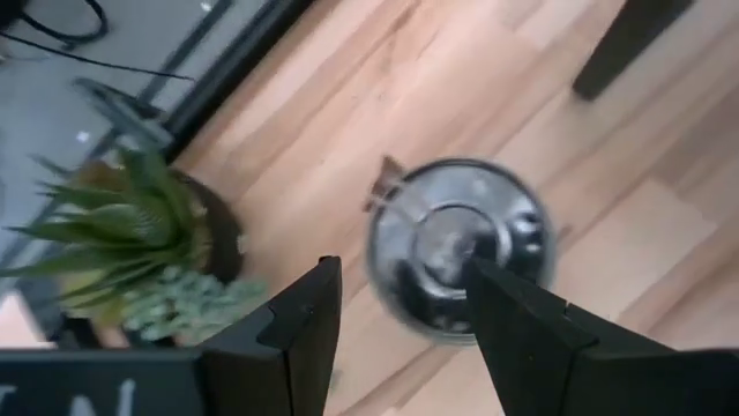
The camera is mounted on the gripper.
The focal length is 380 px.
(1) Is the distance from the camera to the point at x=319, y=136 smaller than the distance from the camera to the small green potted plant at x=127, y=242?
Solution: no
(2) How far back from the lens is the point at x=642, y=131? No need to be exact. Answer in a sentence.
Solution: The point at x=642, y=131 appears at a camera distance of 9 inches.
(3) Tell me the depth offset from the point at x=229, y=221 to the point at x=149, y=16. No need to be exact. Answer in a sentence.
Solution: The additional distance from the camera to the point at x=149, y=16, beyond the point at x=229, y=221, is 48 inches.
(4) Estimate the depth separation of the point at x=276, y=131 relative to the point at x=560, y=126. No need to be exact. Answer in a sentence.
Solution: The depth offset of the point at x=276, y=131 relative to the point at x=560, y=126 is 2 inches.
(5) Work out how far the point at x=313, y=333 is from the small green potted plant at x=127, y=242. No need to be exact. Answer in a sentence.
Solution: The direct distance between the point at x=313, y=333 and the small green potted plant at x=127, y=242 works out to 6 inches.
(6) What depth does the camera see the point at x=313, y=333 at? No need to be exact. Answer in a sentence.
Solution: The camera is separated from the point at x=313, y=333 by 3 inches.
